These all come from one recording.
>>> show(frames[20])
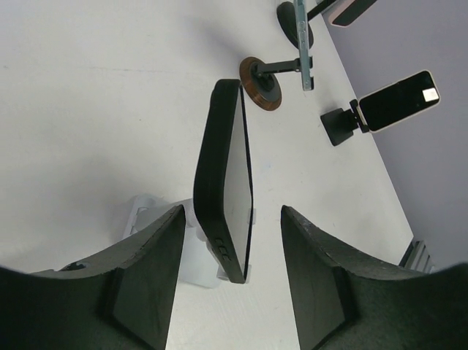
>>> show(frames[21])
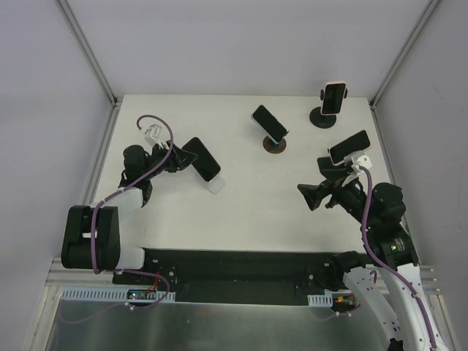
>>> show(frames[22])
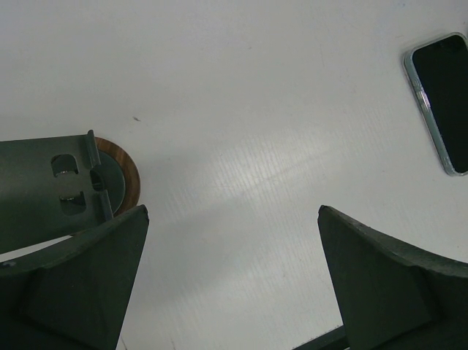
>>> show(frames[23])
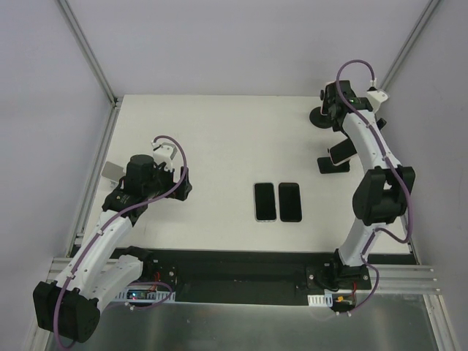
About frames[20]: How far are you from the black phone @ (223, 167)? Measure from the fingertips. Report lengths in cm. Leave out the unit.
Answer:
4.5
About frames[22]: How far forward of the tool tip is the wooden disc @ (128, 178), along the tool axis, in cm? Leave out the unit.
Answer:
8.8
